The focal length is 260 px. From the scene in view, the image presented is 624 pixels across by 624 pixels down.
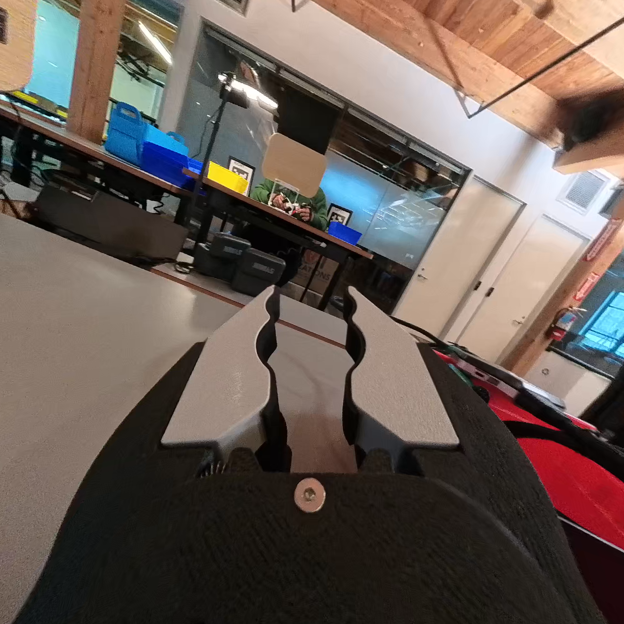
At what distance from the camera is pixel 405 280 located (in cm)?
409.6

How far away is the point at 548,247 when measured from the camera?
3938 millimetres

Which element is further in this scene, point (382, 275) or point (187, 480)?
point (382, 275)

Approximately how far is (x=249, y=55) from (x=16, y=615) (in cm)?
449.2

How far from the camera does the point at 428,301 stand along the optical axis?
417.8cm

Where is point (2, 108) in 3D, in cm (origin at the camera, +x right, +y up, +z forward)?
(-156.3, 102.9, 134.0)

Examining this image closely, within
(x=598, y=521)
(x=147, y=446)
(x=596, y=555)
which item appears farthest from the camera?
(x=598, y=521)

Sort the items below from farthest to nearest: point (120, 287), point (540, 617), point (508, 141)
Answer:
point (508, 141) → point (120, 287) → point (540, 617)

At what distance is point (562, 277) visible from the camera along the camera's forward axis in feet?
13.455

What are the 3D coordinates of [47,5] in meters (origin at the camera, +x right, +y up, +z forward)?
(-3.041, 3.530, 3.052)

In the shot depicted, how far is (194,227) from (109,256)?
2037mm

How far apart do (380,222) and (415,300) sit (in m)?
1.334

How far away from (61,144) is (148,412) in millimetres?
2269

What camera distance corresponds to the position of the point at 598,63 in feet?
8.547

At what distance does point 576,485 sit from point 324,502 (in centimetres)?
34.1

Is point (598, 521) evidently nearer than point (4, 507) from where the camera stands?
No

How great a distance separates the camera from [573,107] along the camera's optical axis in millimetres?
3225

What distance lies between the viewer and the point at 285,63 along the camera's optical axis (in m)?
3.119

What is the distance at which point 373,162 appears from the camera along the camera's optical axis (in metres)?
3.566

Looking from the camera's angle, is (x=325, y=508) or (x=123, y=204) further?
(x=123, y=204)

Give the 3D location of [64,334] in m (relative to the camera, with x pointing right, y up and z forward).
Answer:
(-0.209, -0.019, 0.224)

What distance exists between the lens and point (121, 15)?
2.020 meters

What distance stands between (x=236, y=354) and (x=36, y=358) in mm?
202
